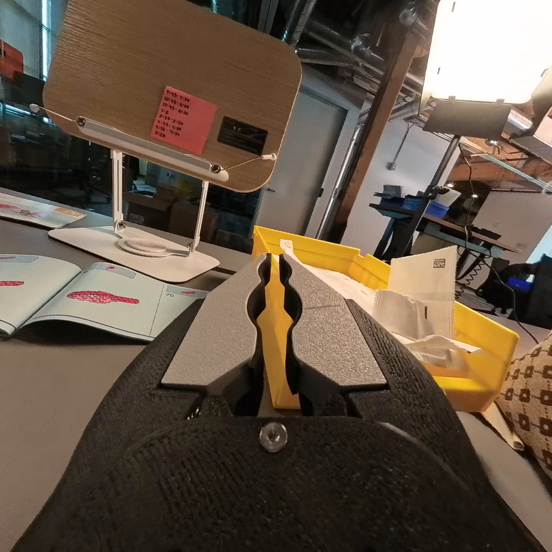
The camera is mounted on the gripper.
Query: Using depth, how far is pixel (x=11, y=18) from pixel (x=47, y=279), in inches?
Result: 216.3 in
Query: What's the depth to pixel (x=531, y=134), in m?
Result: 3.166 m
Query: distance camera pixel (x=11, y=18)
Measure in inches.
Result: 120.4 in
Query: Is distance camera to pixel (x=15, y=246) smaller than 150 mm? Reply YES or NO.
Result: NO
